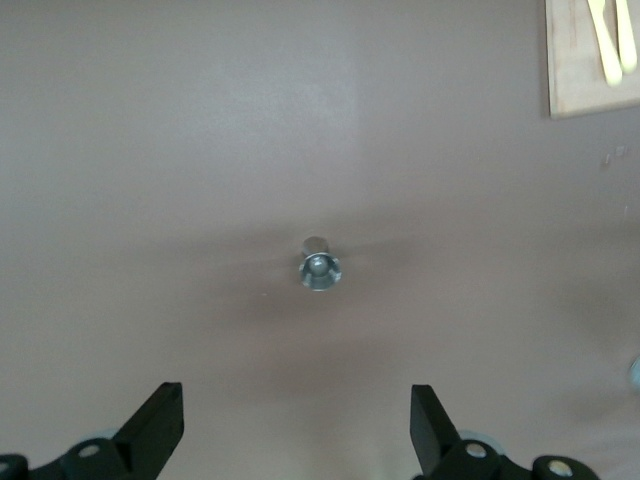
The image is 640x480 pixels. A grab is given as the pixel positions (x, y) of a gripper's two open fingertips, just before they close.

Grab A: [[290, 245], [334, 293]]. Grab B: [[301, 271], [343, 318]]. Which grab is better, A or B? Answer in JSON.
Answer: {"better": "A", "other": "finger_hits_object"}

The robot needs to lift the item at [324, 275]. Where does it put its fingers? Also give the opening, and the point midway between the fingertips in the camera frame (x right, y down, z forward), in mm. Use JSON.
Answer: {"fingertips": [[292, 272], [344, 258]], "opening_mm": 69, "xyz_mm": [-6, 28, 503]}

